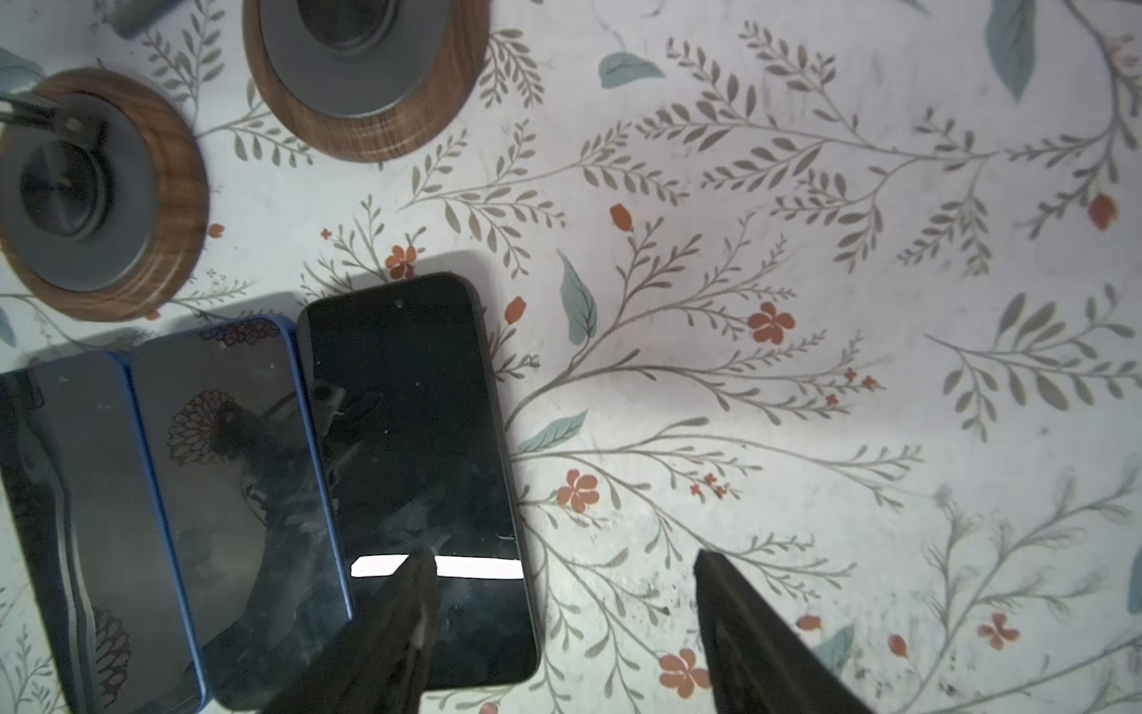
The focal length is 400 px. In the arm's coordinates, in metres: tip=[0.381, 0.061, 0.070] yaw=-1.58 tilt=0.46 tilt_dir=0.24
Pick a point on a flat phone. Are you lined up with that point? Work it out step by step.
Flat phone: pixel (420, 482)
Going straight down, the gripper lands at: (581, 485)
Offset right in the picture ≈ -0.060 m
Offset up in the picture ≈ 0.001 m
Picture right, in the arm's axes = (cos(yaw), sin(yaw)) = (cos(-1.58), sin(-1.58)) = (-0.009, -1.000)
Picture up, in the arm's axes = (-sin(yaw), cos(yaw)) = (1.000, -0.009)
Move = offset right × picture right + offset up × picture up = -0.060 × (-0.009, -1.000) + 0.001 × (1.000, -0.009) = (0.002, 0.060) m
Goal = tip + move = (0.381, 0.061) + (0.002, 0.060) = (0.383, 0.121) m
Distance to move = √(0.002² + 0.060²) = 0.060 m
Lined up (within 0.02 m)? 0.060 ≥ 0.02, so no
